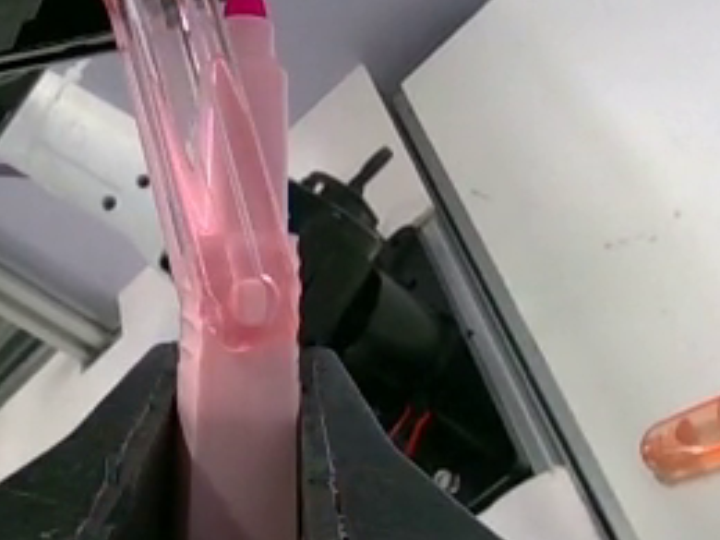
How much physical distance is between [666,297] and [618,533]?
4.29 inches

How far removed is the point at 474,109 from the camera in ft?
2.215

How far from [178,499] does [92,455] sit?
0.60 inches

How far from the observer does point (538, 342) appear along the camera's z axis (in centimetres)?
53.1

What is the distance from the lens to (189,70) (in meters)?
0.125

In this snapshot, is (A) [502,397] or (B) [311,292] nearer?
(B) [311,292]

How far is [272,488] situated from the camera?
11.4cm

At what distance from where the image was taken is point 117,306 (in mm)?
854

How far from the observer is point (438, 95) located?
712 mm

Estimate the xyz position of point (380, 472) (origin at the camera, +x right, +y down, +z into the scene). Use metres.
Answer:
(0.002, 0.018, 0.098)

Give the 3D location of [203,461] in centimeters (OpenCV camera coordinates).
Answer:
(-1.6, 2.0, 11.3)

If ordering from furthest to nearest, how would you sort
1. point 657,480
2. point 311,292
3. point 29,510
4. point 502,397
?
point 502,397, point 311,292, point 657,480, point 29,510

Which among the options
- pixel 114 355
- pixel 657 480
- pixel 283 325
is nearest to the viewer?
pixel 283 325

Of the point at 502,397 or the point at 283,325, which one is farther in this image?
the point at 502,397

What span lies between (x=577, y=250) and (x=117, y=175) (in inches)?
8.94

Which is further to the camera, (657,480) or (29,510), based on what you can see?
(657,480)

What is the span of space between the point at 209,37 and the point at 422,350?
41.9 centimetres

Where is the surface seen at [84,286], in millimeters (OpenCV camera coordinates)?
(-217, 13, 844)

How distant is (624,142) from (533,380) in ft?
0.447

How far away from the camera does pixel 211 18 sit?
12.6cm

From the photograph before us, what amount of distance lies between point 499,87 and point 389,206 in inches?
3.90

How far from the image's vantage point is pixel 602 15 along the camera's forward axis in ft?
2.088

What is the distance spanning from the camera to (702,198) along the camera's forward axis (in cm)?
50.8
